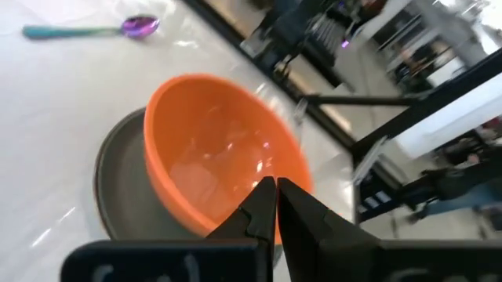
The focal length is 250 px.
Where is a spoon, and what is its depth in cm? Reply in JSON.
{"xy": [140, 26], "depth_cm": 43.1}
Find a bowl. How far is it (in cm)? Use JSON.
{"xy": [220, 142], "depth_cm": 36.0}
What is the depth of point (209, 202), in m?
0.326
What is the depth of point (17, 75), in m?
0.280
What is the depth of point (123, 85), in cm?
36.3
